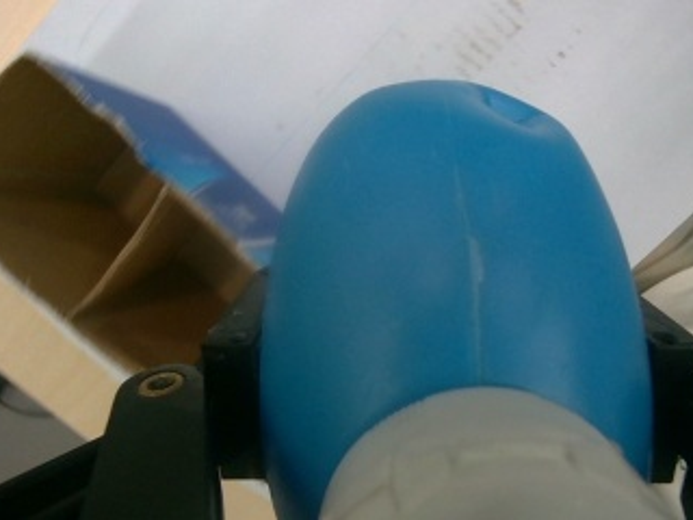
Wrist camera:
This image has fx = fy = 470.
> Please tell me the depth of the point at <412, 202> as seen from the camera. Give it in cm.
7.2
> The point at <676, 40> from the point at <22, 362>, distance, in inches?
24.6
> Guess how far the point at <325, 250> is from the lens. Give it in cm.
7.5
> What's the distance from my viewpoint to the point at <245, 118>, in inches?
14.9
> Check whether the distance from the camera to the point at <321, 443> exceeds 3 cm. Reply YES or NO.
YES
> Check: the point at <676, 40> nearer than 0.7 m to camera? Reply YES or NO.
YES
